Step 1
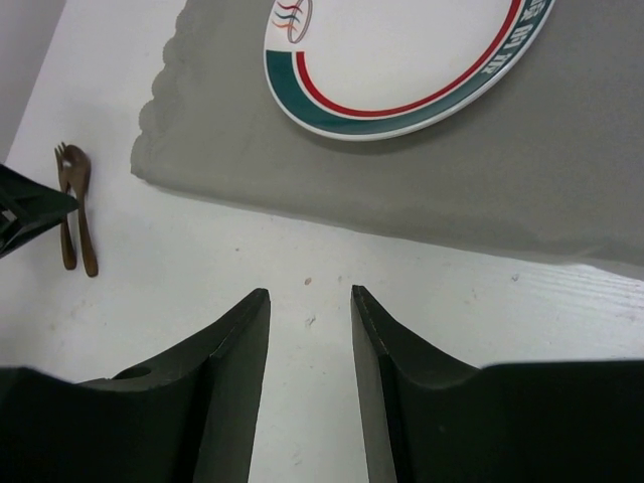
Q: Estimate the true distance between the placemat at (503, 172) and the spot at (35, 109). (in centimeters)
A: 60.5 centimeters
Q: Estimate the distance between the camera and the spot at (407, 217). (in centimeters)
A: 24.2 centimeters
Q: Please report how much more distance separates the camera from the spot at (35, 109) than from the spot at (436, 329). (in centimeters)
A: 31.2 centimeters
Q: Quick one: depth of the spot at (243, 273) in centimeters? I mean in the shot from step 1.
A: 30.1 centimeters
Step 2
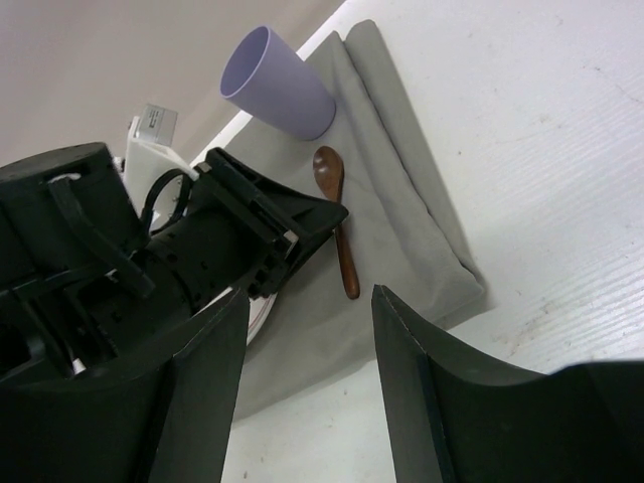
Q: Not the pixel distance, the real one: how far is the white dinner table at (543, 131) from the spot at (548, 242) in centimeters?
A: 7.9 centimeters
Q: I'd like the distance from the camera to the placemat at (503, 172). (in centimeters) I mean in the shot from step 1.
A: 21.8 centimeters
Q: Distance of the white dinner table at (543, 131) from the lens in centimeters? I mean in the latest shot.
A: 26.3 centimeters
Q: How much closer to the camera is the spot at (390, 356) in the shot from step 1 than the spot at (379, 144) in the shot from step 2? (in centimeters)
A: 25.4 centimeters
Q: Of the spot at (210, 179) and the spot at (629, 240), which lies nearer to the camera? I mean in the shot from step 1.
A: the spot at (629, 240)
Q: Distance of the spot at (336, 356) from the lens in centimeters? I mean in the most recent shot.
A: 31.0 centimeters
